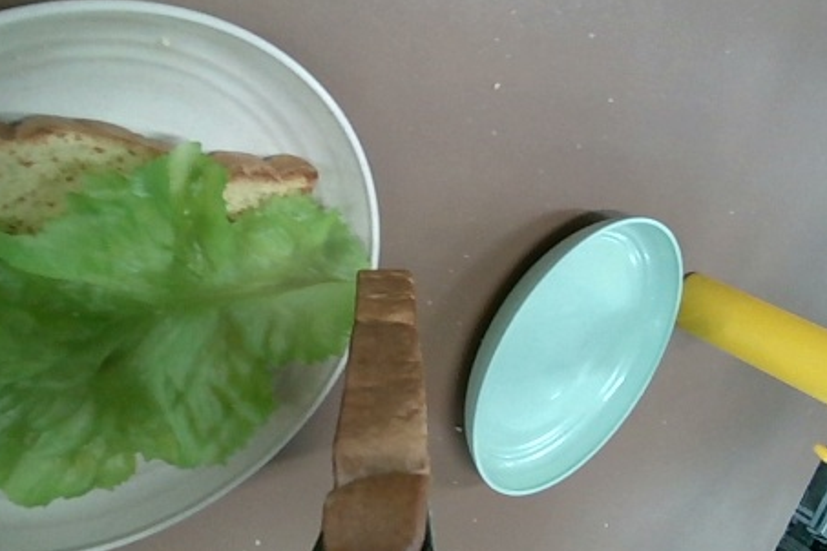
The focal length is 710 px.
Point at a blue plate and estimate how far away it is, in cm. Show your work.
Pixel: (574, 345)
Endpoints: (485, 478), (657, 222)
Span in pixels = √((657 - 485)² + (478 - 222)²) = 308 px
Actual span ≈ 20.2 cm
Depth = focal length · actual span / span in pixels = 710 · 20.2 / 308 = 46.6 cm
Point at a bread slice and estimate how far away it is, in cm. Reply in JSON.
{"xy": [6, 174], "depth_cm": 20.4}
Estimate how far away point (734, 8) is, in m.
0.47
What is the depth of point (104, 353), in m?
0.23
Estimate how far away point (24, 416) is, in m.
0.22
